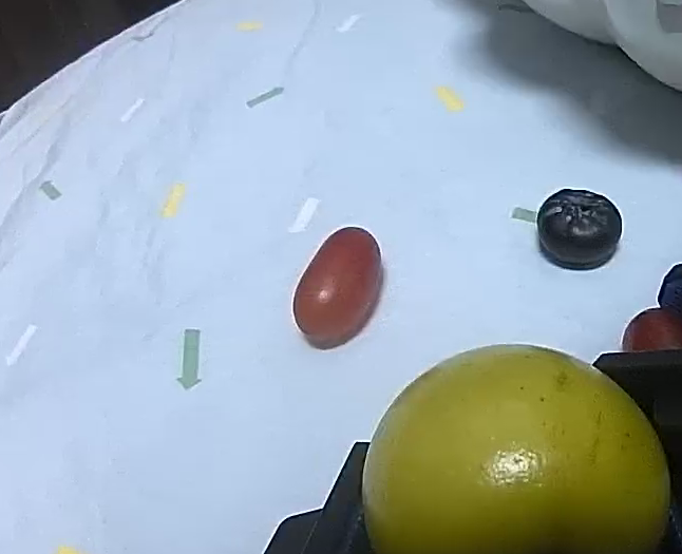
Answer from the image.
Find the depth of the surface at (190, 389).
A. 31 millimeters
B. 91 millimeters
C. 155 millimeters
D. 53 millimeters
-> C
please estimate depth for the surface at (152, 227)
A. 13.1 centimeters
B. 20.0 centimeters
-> B
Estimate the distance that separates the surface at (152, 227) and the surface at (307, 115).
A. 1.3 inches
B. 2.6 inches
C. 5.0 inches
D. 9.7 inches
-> B
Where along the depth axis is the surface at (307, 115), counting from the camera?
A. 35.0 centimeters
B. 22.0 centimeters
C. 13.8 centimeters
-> B
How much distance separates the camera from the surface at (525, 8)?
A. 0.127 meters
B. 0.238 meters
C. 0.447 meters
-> B
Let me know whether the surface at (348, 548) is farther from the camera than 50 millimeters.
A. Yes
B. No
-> A
